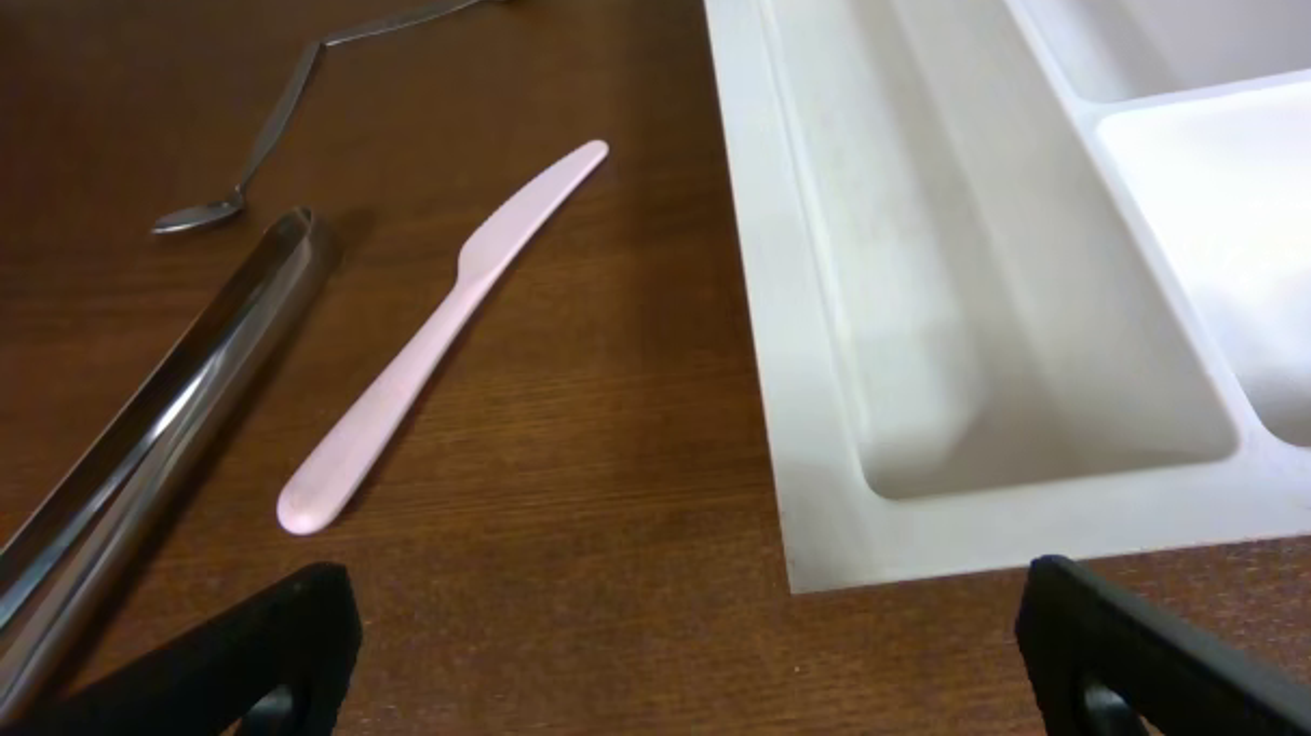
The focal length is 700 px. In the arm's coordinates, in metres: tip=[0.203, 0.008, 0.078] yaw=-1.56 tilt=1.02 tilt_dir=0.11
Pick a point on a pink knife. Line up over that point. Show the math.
Pink knife: pixel (314, 497)
Spot straight below the gripper: (748, 682)
Error right in the image ~ -0.131 m
Error up in the image ~ 0.052 m
Image right, in the arm's axes = (cos(yaw), sin(yaw)) = (cos(-1.56), sin(-1.56)) = (0.011, -1.000)
Image up, in the arm's axes = (-sin(yaw), cos(yaw)) = (1.000, 0.011)
Move = error right * image right + error up * image up = -0.131 * (0.011, -1.000) + 0.052 * (1.000, 0.011) = (0.051, 0.132) m
Goal = tip + move = (0.203, 0.008) + (0.051, 0.132) = (0.254, 0.140) m
Length of the move = sqrt(0.051**2 + 0.132**2) = 0.142 m
Already lined up (within 0.02 m)? 0.142 >= 0.02, so no
